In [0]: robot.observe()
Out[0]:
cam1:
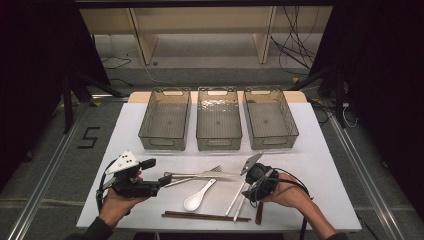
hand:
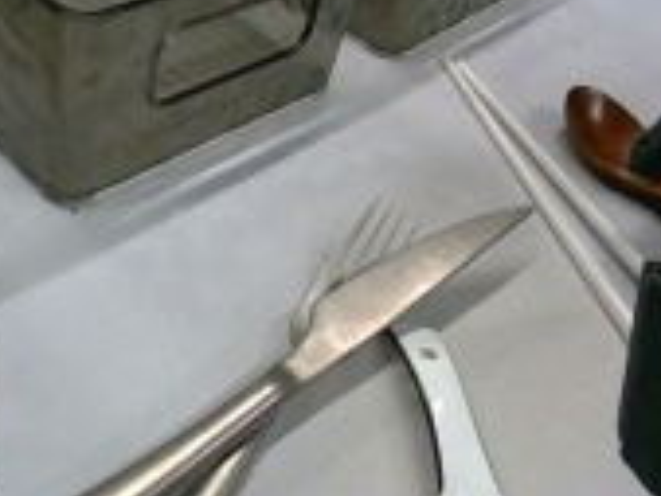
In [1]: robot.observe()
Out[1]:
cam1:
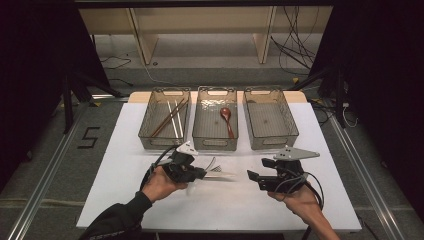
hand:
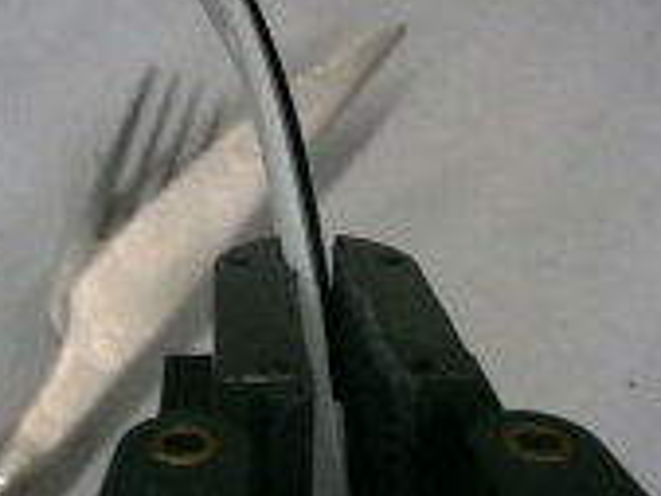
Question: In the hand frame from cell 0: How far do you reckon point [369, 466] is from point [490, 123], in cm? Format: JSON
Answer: {"estimate_cm": 20.1}

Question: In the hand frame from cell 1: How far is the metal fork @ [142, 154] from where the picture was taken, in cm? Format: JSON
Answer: {"estimate_cm": 19.6}

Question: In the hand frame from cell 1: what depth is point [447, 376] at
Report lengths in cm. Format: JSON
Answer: {"estimate_cm": 7.4}

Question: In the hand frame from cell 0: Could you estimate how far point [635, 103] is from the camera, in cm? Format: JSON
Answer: {"estimate_cm": 44.4}

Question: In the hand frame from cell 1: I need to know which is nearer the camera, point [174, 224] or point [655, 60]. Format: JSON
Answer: {"estimate": "point [174, 224]"}

